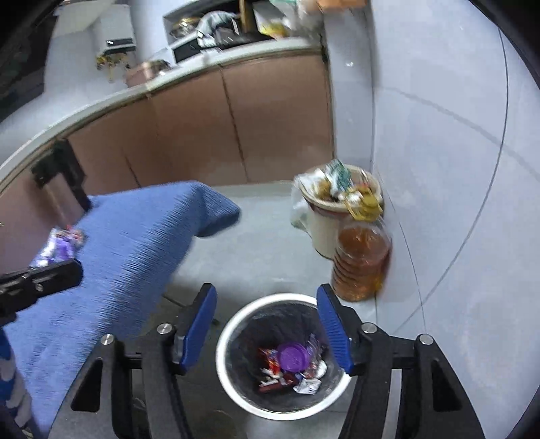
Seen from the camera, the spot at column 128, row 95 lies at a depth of 653 millimeters.
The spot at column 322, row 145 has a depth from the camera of 861 millimeters.
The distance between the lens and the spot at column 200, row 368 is 526 millimeters.
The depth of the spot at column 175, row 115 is 871 millimeters.
